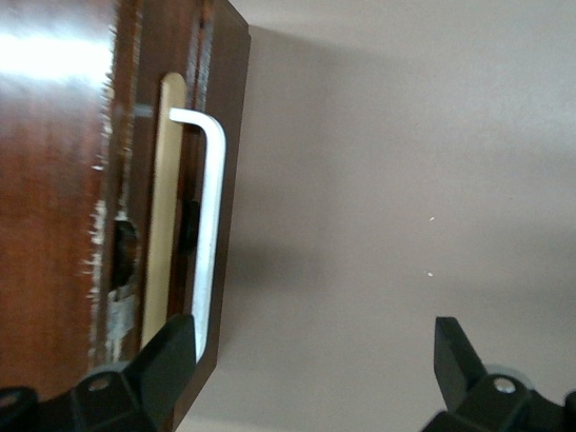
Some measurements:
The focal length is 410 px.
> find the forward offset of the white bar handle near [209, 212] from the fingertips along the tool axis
about 85 millimeters
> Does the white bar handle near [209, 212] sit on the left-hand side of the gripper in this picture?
yes
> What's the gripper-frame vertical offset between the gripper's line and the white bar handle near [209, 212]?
38 millimeters up
